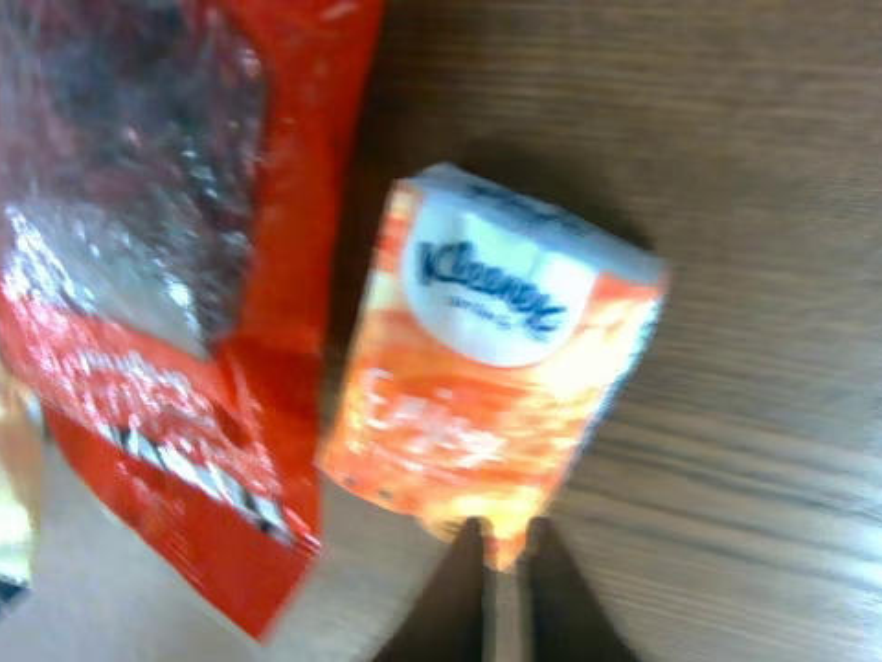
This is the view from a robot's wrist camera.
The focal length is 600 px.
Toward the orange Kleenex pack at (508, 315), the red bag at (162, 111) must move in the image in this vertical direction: down.
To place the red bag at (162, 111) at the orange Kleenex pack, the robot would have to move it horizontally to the right in the image.
